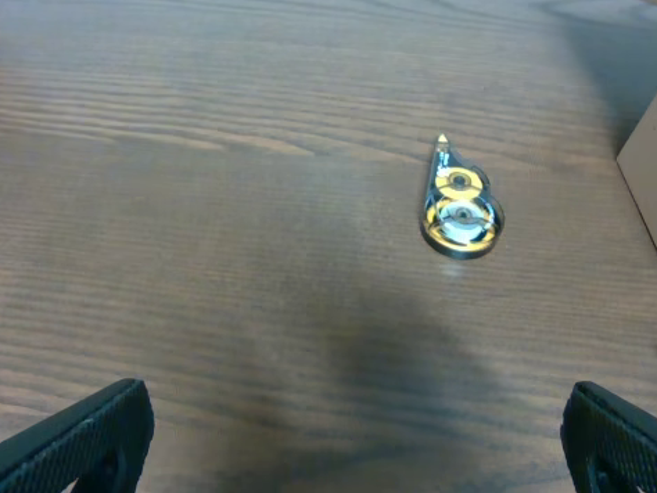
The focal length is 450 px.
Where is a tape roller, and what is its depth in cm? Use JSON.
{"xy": [463, 218], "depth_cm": 25.7}
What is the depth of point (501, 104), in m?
0.34
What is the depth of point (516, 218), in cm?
27.5
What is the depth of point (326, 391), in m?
0.21
